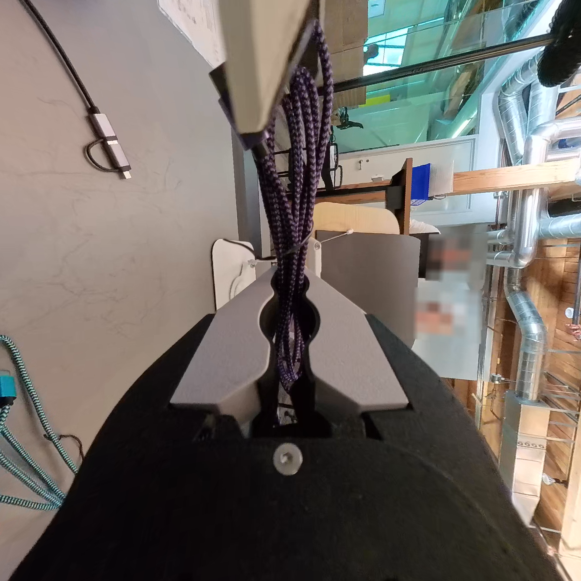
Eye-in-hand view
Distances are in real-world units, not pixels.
Pixel (529,18) is how far from pixel (562,372)? Tell me briefly. Close to 401cm.
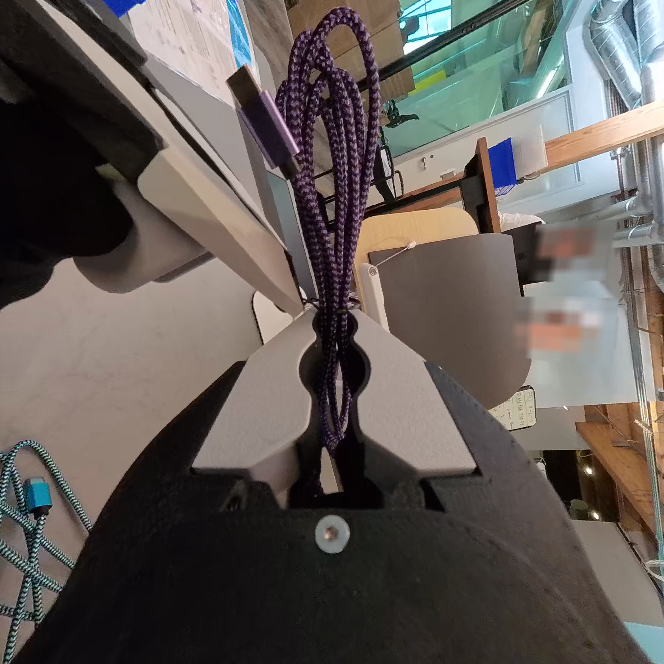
Pixel (65,412) is how far from pixel (553,208)? Tell me briefly. Close to 428cm.
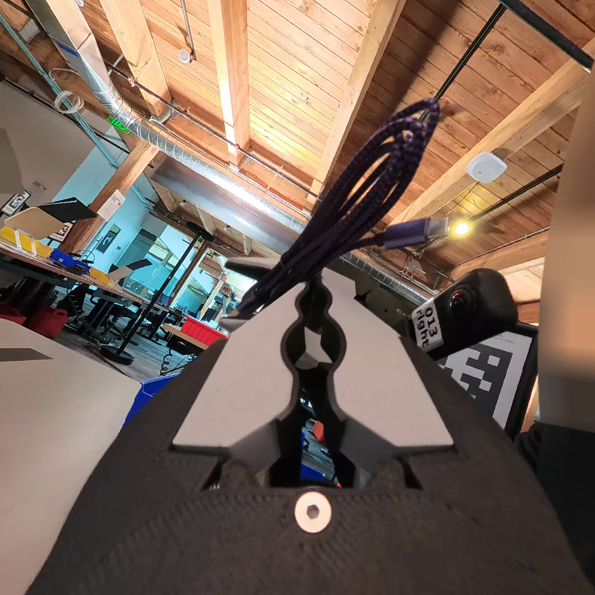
Pixel (161,27) is how far from pixel (349,61)? Tell me briefly. Close to 224cm.
